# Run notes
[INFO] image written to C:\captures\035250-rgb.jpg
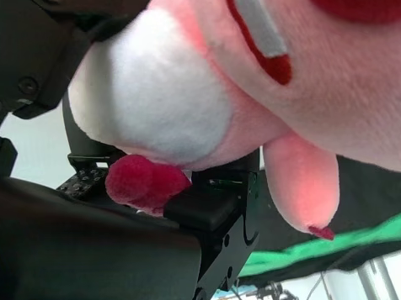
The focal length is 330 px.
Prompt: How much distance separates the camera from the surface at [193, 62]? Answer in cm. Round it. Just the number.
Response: 8

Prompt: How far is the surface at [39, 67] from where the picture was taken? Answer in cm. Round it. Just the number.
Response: 7

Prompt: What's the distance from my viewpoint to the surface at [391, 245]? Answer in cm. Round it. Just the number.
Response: 72

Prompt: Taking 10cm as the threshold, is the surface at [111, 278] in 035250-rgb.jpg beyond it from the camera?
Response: no

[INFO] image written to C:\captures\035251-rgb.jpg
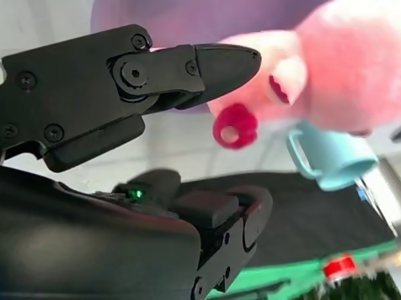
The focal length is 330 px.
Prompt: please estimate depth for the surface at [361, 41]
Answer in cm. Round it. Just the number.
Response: 21

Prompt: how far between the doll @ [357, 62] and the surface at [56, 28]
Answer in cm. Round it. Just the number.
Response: 22

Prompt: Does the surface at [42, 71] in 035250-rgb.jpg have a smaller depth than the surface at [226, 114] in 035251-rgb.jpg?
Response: yes

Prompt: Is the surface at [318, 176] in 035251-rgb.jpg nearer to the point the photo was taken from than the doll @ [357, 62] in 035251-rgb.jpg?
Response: no

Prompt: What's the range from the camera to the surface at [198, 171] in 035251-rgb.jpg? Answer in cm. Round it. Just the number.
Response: 53

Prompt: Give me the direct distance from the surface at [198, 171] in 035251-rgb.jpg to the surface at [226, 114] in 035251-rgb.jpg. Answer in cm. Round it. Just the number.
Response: 30

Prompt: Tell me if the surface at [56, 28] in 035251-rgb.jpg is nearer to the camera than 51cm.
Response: yes

